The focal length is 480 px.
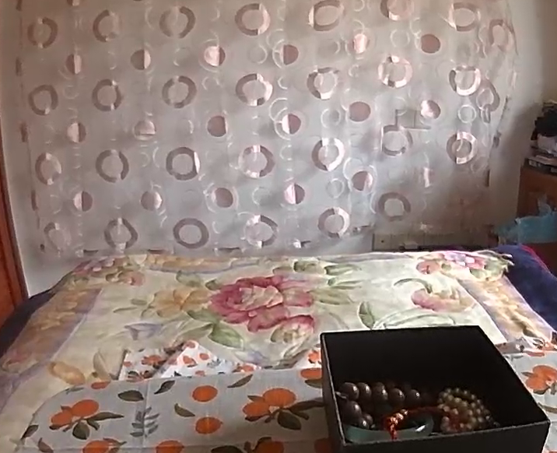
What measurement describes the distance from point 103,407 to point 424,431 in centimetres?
26.1

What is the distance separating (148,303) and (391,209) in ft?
4.433

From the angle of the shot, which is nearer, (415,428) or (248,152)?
(415,428)

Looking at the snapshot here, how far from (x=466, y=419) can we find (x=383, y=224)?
6.516ft

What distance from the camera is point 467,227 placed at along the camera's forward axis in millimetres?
2207

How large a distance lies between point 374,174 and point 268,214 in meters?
0.512

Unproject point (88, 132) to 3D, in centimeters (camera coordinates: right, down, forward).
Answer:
(-85.7, -46.4, 203.9)

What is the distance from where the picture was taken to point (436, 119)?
82.51 inches

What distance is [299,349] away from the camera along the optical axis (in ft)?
3.150

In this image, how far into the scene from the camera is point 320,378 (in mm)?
385

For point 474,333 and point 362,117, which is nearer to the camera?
point 474,333

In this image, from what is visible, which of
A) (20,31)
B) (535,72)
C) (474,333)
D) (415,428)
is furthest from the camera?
(535,72)

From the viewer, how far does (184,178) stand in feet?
6.966

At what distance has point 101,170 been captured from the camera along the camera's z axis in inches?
82.17

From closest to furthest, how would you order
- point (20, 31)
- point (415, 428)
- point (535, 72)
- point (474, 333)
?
point (415, 428), point (474, 333), point (20, 31), point (535, 72)

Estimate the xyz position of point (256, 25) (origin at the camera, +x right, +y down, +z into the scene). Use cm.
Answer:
(-12.0, -89.3, 197.9)

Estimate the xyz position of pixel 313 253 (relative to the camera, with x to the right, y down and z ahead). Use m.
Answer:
(0.166, 0.127, 2.255)

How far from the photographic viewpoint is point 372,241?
225.5 centimetres

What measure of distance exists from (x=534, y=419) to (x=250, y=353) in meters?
0.767

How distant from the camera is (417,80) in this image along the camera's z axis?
205.3cm

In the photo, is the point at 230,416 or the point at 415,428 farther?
the point at 230,416

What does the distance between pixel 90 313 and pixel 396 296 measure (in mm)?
769

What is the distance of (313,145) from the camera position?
2131 millimetres
